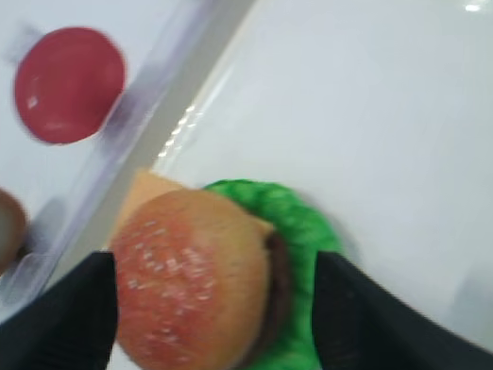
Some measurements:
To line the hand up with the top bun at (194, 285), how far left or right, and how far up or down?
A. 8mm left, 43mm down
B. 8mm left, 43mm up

A

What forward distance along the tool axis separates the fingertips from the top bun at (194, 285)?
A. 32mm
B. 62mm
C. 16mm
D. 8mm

B

